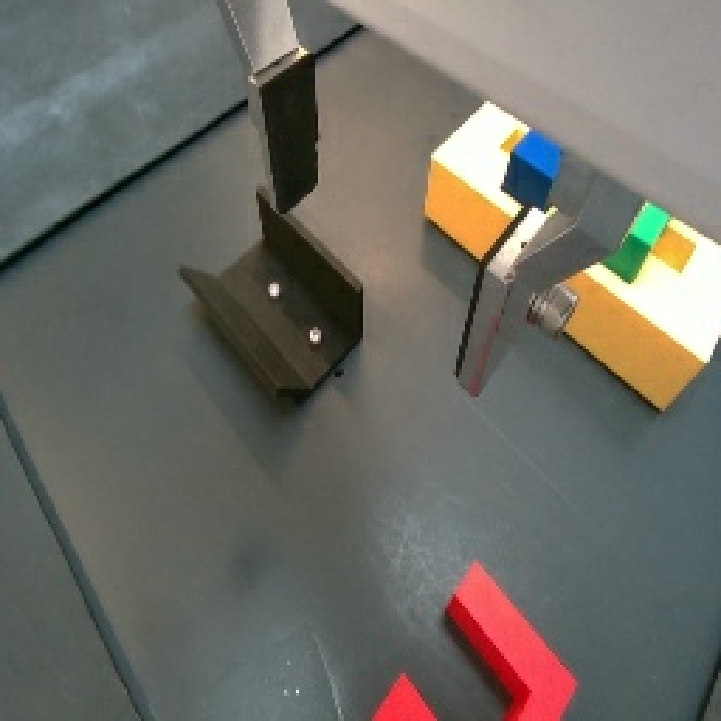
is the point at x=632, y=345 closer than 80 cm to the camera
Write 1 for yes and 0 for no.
1
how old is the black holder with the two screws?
can't tell from the photo
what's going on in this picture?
a gripper's two fingers hang over a dark gray surface with a black bracket-like holder, a yellowish block holding blue and green pieces, and some red angular shapes.
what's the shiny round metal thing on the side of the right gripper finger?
looks like a bolt or screw head
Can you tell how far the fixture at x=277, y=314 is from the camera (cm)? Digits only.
36.2
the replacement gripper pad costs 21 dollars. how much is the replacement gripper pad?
it costs 21 dollars.
